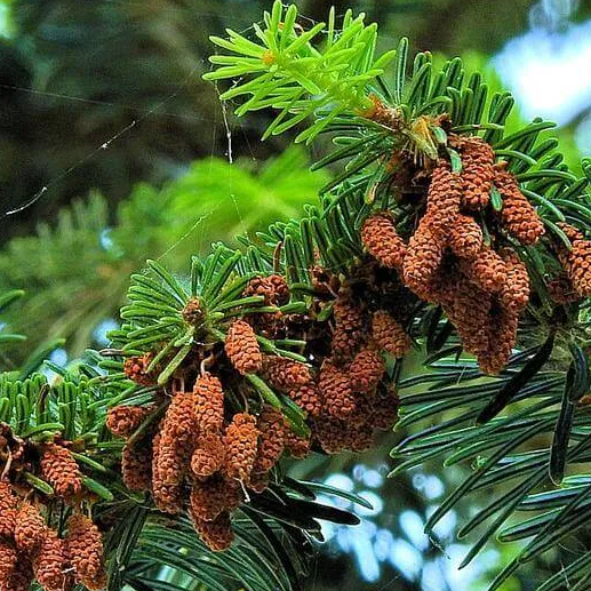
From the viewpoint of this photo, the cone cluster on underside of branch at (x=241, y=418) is 381 millimeters away.
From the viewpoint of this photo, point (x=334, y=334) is 398 millimeters away.
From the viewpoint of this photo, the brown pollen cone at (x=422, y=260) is 369 millimeters away.
